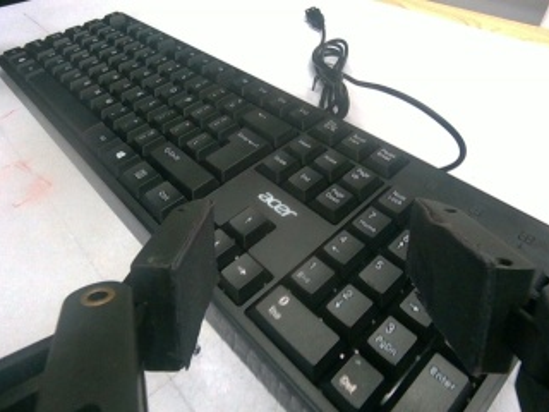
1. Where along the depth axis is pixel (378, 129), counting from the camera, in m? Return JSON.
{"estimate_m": 0.25}
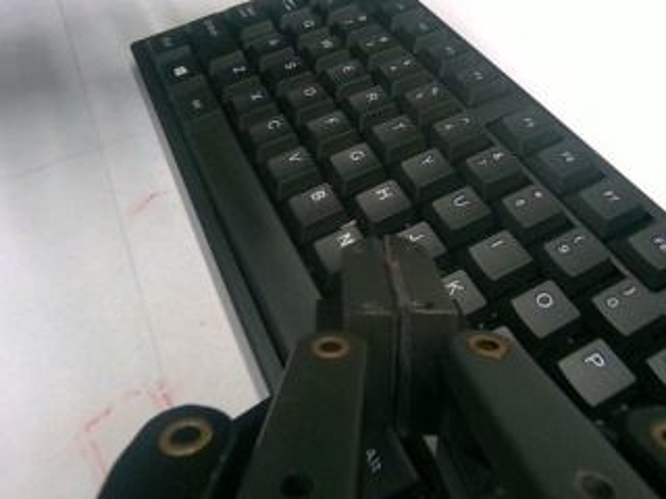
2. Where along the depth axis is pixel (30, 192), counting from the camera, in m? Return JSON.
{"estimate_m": 0.18}
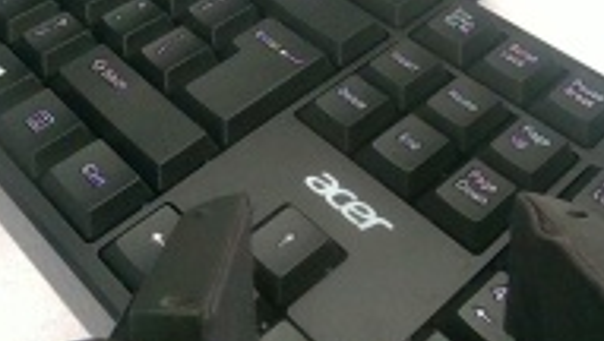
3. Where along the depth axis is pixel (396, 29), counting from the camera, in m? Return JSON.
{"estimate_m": 0.19}
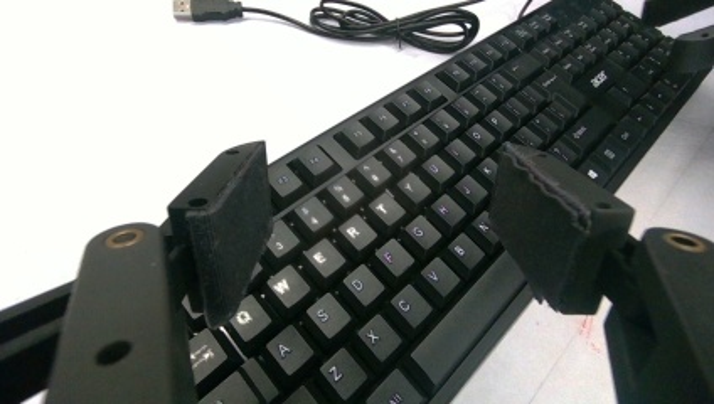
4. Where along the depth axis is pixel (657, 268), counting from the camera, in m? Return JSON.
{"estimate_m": 0.06}
